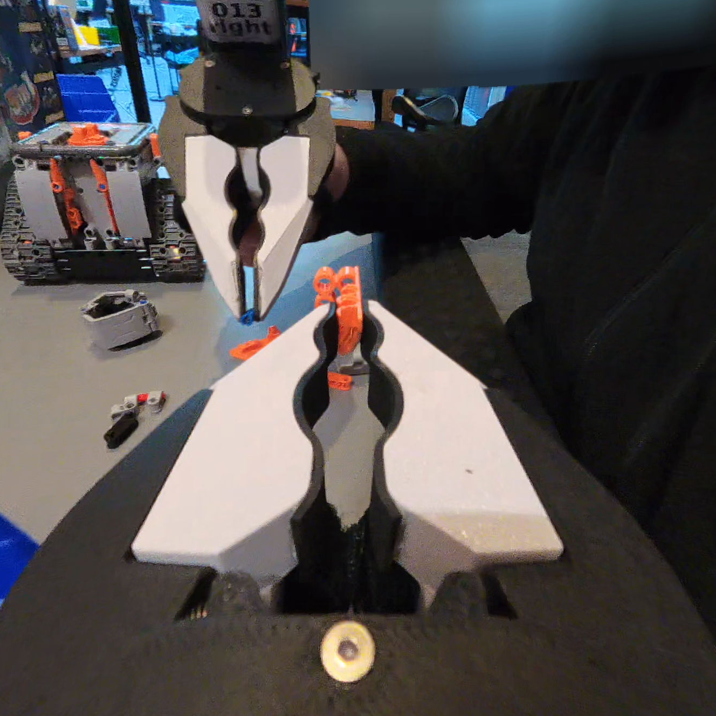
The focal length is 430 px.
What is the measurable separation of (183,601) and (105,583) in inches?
0.46

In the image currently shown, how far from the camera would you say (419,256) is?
16.91 inches

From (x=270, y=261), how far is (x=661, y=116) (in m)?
0.23

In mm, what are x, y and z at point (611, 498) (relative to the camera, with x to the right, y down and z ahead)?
(41, 23, 72)

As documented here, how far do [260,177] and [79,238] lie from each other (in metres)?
0.23

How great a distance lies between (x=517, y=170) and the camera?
15.88 inches

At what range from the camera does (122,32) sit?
133.9cm

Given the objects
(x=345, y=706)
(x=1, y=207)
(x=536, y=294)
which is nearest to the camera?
(x=345, y=706)

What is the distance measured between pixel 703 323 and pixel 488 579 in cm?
18.8

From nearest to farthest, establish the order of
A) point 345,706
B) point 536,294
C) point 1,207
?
point 345,706
point 536,294
point 1,207

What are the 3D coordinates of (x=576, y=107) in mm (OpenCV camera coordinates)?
(161, -187, 321)

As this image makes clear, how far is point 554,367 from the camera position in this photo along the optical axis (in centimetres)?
27.4

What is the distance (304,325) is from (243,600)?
7.2 centimetres

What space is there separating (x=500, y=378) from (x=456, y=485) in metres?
0.23

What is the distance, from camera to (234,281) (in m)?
0.19

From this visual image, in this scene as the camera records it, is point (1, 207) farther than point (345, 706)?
Yes

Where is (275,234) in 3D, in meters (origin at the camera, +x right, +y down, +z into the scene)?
(-0.038, -0.057, 0.198)

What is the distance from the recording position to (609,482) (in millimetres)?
219

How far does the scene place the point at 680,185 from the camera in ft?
0.71

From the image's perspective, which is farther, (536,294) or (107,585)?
(536,294)

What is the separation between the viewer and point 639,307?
0.22 m

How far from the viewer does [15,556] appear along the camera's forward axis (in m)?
0.13
